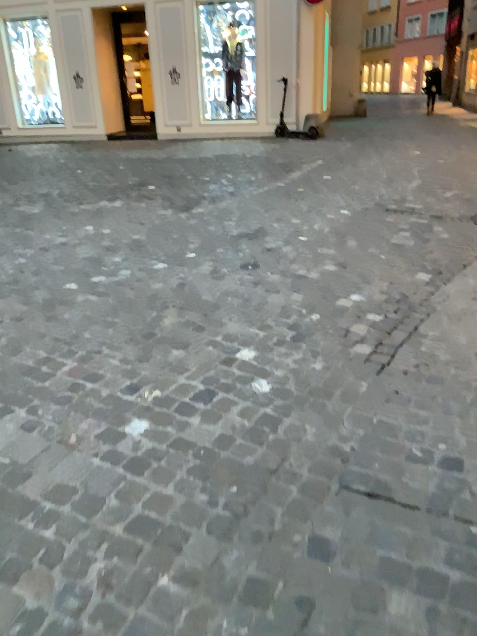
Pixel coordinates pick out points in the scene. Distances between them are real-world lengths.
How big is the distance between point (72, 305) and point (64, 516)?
5.93 ft

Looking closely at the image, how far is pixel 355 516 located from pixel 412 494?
216 mm

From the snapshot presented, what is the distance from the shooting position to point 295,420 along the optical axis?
6.97ft

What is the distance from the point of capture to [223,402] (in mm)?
2234

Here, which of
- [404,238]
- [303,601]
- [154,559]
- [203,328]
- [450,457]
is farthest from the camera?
[404,238]

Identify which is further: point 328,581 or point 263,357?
point 263,357

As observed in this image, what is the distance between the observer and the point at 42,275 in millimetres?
3875

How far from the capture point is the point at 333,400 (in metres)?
2.25

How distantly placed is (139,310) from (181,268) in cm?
77

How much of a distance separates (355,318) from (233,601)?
1.88 metres

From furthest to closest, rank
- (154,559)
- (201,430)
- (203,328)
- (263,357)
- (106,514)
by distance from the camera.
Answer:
(203,328)
(263,357)
(201,430)
(106,514)
(154,559)

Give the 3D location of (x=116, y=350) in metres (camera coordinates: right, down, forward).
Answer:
(-0.61, 0.20, 2.67)

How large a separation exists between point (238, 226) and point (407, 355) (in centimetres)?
255

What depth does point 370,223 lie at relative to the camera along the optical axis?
4746 millimetres

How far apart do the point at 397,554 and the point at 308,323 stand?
156cm

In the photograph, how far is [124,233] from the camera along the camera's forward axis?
4773 mm

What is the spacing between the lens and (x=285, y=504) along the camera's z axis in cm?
170

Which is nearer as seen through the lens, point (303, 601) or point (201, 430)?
point (303, 601)

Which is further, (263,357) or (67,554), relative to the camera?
(263,357)

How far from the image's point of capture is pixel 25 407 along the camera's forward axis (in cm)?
224

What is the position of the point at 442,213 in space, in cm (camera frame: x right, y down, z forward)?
(193, -92, 498)

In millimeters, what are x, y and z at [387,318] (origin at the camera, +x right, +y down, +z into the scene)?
(844, 39, 2967)

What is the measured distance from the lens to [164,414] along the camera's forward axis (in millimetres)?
2152
